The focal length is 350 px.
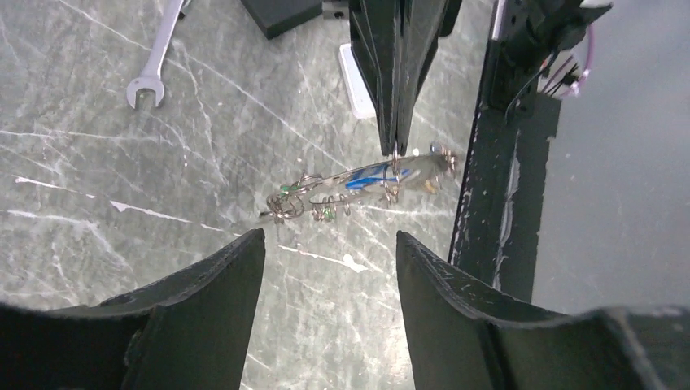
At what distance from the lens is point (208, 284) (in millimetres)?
88

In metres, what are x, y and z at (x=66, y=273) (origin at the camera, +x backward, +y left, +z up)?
(-0.407, 0.325, -0.089)

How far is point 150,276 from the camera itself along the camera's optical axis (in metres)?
0.417

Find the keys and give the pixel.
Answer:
(286, 205)

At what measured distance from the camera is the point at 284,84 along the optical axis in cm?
48.6

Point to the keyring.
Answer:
[358, 177]

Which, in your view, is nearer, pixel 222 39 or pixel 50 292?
pixel 50 292

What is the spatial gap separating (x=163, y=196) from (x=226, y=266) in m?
0.389

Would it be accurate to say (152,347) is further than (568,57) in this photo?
No

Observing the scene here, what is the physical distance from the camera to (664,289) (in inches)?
19.27

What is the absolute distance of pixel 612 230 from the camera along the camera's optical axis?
498 millimetres

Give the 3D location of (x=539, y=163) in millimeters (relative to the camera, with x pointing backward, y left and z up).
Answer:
(-504, -283, 48)

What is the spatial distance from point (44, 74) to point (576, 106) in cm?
75.0

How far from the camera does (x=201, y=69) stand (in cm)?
47.7

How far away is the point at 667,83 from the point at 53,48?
915 millimetres

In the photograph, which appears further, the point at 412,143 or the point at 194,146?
the point at 412,143

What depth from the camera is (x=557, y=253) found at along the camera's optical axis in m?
0.480

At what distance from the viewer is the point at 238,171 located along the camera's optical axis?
45.4 cm

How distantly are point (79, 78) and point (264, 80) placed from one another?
9.38 inches
